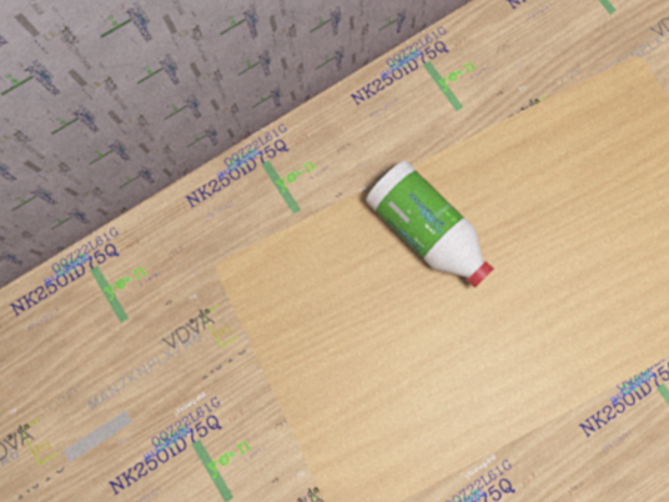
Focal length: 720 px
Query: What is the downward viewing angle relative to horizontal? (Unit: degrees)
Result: 79
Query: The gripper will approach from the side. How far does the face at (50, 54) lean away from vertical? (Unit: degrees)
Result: 0
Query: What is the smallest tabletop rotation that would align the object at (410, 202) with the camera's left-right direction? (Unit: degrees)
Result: 47
